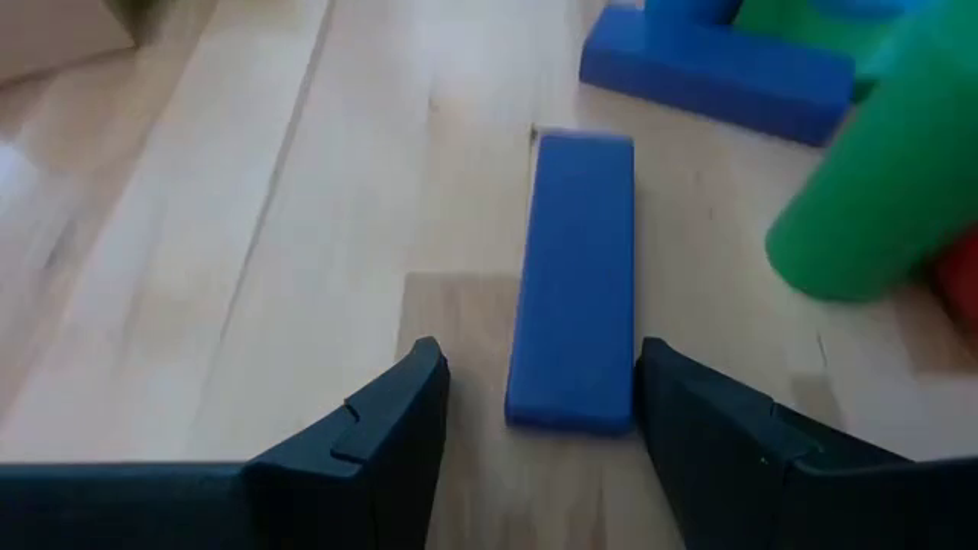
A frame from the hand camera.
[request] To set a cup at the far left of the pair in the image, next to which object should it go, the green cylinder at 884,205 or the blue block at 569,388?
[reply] the blue block
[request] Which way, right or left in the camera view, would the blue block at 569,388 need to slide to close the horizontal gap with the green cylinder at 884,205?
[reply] right
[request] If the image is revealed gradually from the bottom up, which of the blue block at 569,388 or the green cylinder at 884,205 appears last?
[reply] the green cylinder
